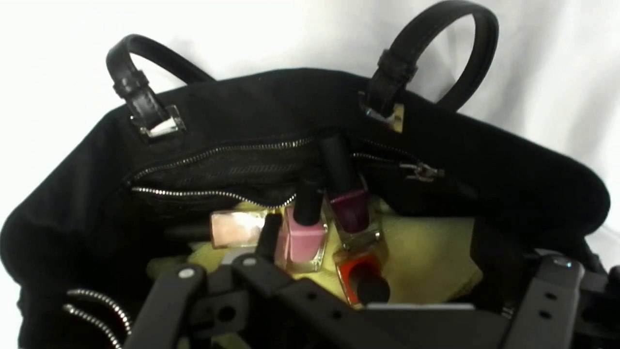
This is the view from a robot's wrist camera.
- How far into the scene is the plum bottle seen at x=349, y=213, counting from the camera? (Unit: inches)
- Maybe 8.8 in.
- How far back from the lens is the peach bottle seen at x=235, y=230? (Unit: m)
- 0.250 m.
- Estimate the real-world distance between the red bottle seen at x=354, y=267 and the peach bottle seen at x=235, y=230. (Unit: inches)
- Roughly 3.4 in.
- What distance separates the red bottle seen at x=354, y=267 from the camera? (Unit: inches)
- About 8.7 in.
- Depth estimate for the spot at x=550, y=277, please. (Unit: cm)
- About 10.6 cm from the camera.
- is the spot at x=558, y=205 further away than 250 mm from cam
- No
